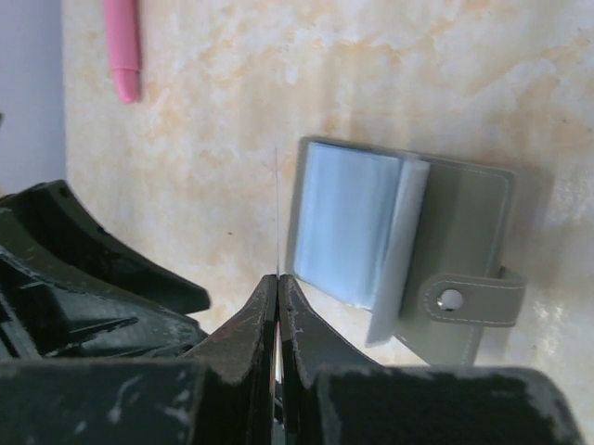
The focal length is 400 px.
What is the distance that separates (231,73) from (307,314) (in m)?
0.29

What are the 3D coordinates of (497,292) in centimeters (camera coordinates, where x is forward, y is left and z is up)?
(17.3, -8.6, -3.0)

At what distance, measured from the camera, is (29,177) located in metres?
0.70

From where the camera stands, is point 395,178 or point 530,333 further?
point 395,178

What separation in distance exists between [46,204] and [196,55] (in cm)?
21.9

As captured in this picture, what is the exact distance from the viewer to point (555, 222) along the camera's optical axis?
186 millimetres

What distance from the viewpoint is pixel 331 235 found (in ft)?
0.87

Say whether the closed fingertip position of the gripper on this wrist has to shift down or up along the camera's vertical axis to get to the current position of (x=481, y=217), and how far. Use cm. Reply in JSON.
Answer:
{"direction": "up", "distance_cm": 2.4}

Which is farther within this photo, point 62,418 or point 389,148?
point 389,148

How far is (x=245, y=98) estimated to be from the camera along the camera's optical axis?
1.098 feet

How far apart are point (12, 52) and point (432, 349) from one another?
776 mm

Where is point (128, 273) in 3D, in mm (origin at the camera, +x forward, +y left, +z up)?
(241, 103, -31)

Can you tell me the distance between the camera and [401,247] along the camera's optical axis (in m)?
0.23

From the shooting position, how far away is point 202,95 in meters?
0.38

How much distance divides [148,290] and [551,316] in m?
0.22

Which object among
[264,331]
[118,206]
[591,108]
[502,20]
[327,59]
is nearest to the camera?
[264,331]

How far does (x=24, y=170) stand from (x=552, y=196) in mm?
784

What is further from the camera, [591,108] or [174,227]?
[174,227]

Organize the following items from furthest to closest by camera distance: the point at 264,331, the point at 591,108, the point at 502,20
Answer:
the point at 502,20 → the point at 591,108 → the point at 264,331

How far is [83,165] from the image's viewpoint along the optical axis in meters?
0.62

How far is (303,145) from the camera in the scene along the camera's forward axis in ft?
0.94

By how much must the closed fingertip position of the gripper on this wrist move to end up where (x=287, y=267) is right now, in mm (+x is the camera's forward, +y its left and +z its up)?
(162, 1, -13)

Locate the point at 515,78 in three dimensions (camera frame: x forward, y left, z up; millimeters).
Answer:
(193, -105, 69)

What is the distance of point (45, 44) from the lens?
2.221 feet

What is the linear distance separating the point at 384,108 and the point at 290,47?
0.10 m

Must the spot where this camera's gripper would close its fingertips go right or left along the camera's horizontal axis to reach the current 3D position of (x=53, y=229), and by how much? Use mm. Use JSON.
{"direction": "left", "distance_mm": 137}

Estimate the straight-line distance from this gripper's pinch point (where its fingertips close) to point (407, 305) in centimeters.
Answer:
11.3
